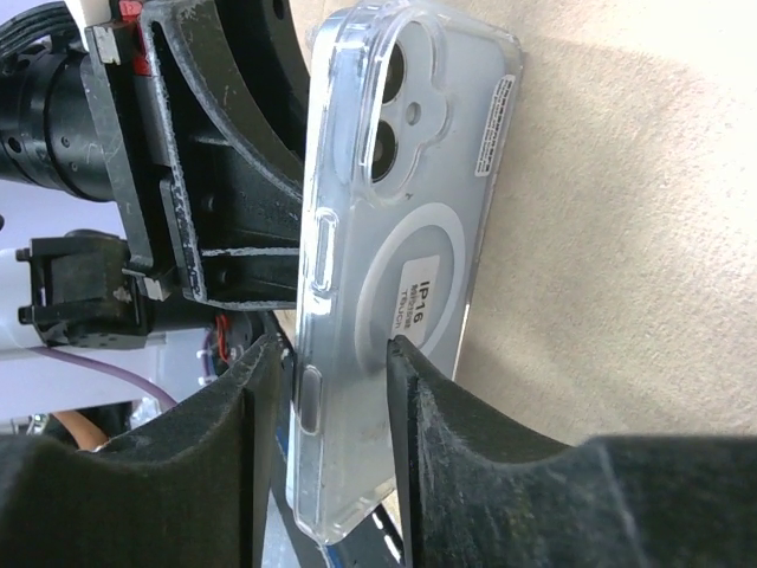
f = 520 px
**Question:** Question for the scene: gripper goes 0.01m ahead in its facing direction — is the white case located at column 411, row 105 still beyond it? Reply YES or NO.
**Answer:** YES

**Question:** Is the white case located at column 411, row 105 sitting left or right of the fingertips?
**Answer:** That's right.

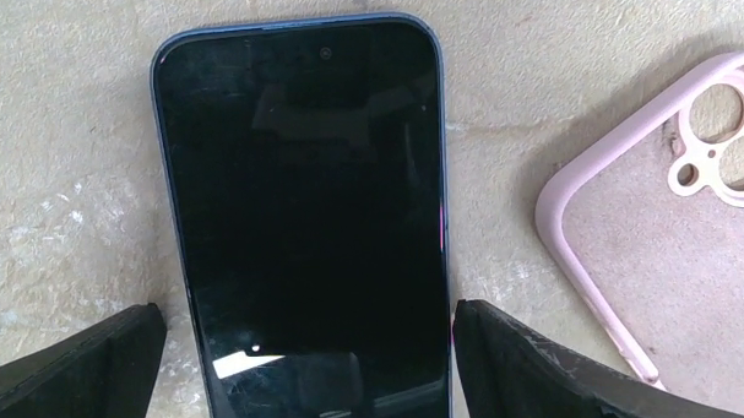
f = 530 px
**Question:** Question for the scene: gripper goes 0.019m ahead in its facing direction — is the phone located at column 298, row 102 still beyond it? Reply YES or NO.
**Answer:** YES

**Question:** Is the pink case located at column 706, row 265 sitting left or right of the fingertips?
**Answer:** That's right.

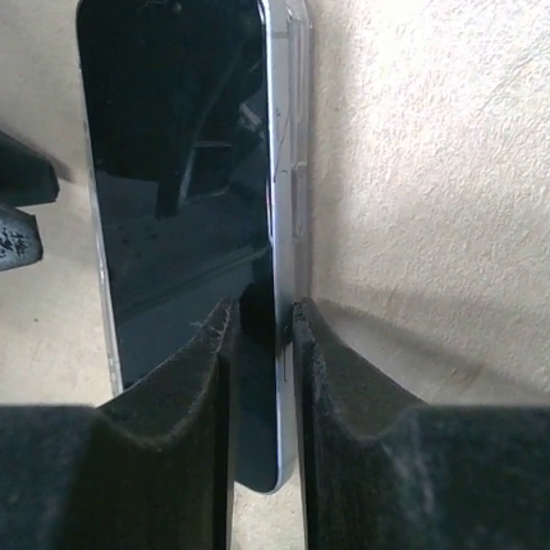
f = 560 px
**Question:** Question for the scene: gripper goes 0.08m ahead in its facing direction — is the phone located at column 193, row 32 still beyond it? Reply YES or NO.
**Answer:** NO

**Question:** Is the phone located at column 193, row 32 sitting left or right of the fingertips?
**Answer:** That's left.

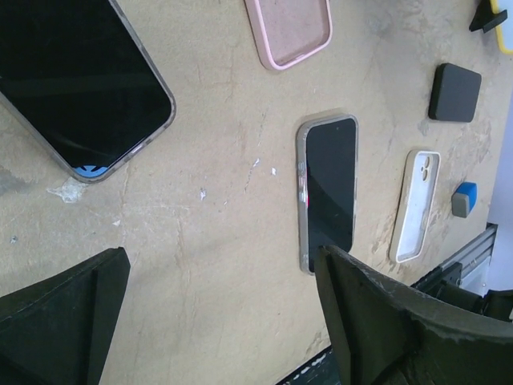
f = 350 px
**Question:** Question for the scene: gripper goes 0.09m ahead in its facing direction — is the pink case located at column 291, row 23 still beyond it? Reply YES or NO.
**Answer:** YES

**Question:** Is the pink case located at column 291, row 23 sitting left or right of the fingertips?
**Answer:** That's right.

